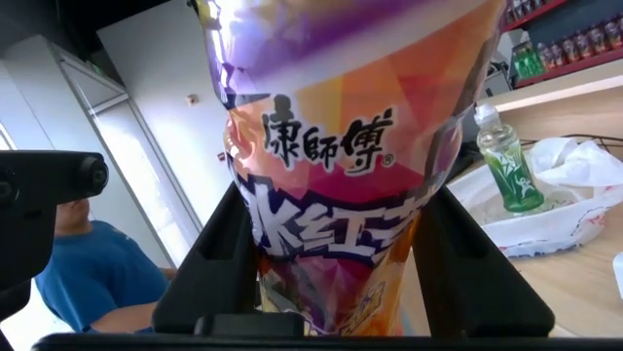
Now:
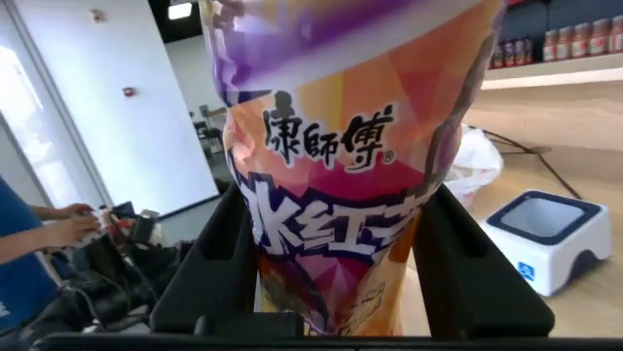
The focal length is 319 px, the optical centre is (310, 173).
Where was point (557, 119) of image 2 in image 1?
out of view
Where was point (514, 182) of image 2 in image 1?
out of view
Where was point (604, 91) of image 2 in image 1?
out of view
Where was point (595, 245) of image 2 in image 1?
out of view
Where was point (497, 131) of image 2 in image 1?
[617, 133]
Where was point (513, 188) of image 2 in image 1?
out of view
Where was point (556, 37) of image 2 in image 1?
out of view
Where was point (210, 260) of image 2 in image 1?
on the gripper
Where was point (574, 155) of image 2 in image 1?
out of view
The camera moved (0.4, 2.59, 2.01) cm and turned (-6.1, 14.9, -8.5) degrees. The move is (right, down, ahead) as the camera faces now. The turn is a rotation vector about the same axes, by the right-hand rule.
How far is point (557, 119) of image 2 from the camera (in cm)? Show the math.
In image 1: out of view, so can't triangulate
Estimated depth ~ 66.6 cm
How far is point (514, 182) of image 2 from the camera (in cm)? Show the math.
In image 1: out of view, so can't triangulate
Estimated depth ~ 58.4 cm
